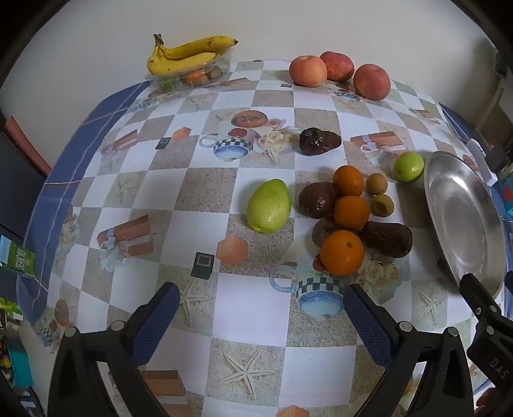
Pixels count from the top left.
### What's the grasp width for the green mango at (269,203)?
3.7 cm

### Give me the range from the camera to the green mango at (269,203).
16.4 cm

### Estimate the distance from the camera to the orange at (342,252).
14.6 cm

